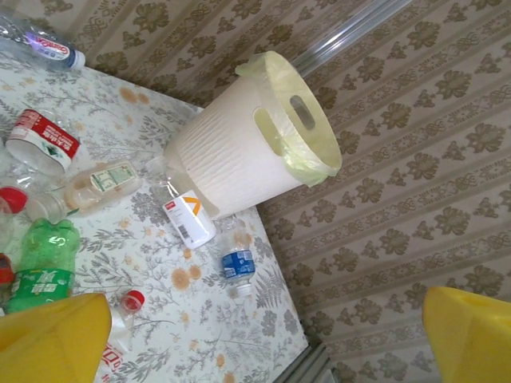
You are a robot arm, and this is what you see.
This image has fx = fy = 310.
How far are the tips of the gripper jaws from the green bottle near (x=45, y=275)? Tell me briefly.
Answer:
The green bottle near (x=45, y=275) lies roughly 35.1 cm from the fingertips.
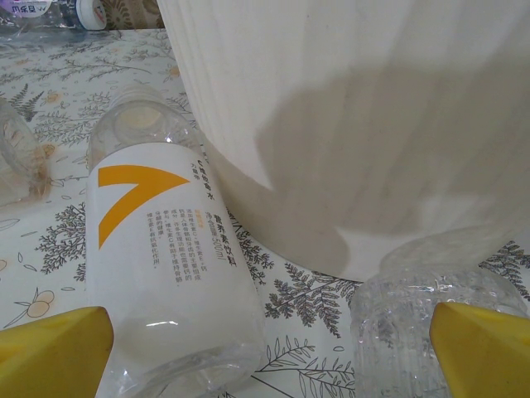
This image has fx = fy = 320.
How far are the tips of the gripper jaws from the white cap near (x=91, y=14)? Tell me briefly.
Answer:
The white cap near (x=91, y=14) lies roughly 39.9 cm from the fingertips.
